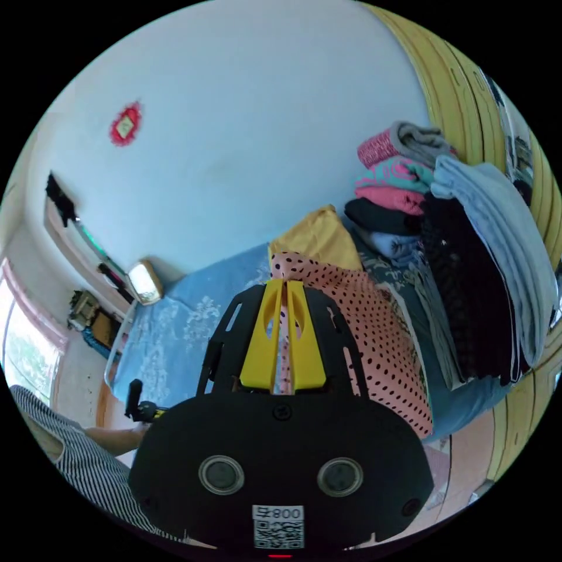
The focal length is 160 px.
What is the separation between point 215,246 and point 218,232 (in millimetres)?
130

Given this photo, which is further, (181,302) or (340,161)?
(181,302)

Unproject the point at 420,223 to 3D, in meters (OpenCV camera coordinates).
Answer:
(0.509, -0.236, 0.460)

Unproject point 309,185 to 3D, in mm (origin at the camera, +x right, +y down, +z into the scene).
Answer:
(158, -608, 879)

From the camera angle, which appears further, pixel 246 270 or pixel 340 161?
pixel 246 270

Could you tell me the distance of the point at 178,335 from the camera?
0.919 meters

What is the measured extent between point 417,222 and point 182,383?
127.6cm

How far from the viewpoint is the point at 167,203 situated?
910 mm

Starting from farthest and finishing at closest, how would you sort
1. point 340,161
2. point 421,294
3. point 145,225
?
point 145,225 → point 340,161 → point 421,294

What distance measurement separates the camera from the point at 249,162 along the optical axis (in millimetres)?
784

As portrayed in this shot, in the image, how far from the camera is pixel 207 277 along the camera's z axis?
3.991 feet

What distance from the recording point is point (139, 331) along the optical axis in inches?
46.17

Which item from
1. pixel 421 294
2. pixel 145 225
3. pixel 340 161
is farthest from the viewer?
pixel 145 225

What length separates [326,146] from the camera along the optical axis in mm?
708

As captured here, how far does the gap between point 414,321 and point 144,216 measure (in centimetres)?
175.5

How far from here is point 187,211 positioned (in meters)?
0.976

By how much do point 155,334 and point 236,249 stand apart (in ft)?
3.125

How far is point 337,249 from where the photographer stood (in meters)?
0.698

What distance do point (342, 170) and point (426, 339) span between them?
3.147ft

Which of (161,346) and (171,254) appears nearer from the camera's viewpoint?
(161,346)

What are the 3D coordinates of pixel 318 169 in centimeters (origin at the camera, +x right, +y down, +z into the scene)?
(20.4, -68.2, 80.5)

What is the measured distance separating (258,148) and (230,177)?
238mm

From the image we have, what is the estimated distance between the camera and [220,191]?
0.903 meters
